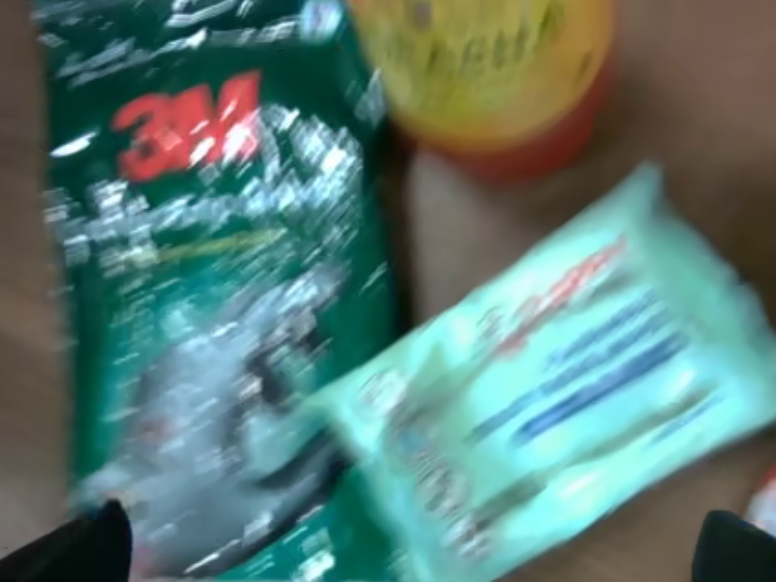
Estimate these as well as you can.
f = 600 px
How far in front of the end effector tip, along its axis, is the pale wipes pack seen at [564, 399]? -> 6.4 centimetres from the fingertips.
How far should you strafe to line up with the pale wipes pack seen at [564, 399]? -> Probably 4.1 centimetres to the right.
